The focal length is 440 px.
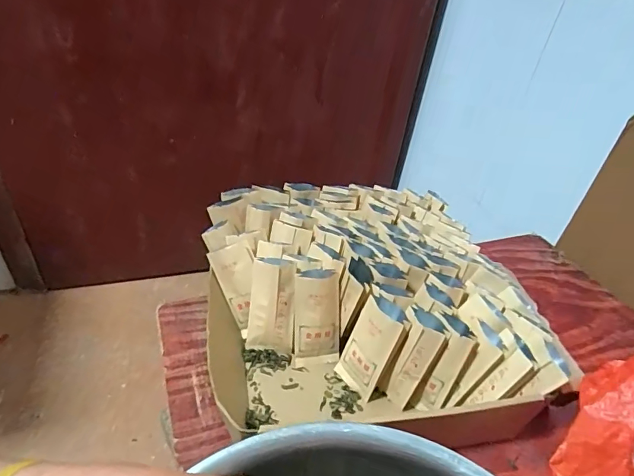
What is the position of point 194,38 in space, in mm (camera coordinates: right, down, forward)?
(-253, -412, 909)

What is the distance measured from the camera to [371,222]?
0.56 meters

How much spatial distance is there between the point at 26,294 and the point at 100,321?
206mm

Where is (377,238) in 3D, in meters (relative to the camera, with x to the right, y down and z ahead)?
(0.074, 0.001, 0.536)

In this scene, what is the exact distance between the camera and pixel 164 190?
1035mm

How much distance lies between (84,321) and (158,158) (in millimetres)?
485

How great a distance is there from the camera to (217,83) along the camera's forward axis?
3.197ft

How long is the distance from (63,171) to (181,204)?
0.839 ft

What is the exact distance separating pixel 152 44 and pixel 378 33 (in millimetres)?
485

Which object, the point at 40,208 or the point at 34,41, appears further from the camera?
the point at 40,208

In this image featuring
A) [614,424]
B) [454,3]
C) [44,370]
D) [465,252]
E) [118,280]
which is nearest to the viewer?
[614,424]

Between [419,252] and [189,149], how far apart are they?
0.69 metres

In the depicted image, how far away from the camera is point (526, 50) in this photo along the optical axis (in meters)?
0.97

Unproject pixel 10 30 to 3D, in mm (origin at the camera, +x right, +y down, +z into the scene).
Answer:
(-562, -381, 809)

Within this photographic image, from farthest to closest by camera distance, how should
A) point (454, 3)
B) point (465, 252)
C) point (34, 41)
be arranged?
point (454, 3), point (34, 41), point (465, 252)

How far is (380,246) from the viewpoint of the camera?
51.8cm

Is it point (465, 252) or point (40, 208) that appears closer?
point (465, 252)

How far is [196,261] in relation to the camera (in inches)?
47.19

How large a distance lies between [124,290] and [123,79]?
569 mm

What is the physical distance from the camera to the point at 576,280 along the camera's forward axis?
0.66m

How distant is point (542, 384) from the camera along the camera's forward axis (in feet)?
1.35

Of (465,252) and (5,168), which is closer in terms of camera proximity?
(465,252)

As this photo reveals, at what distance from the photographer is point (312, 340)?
0.49 metres
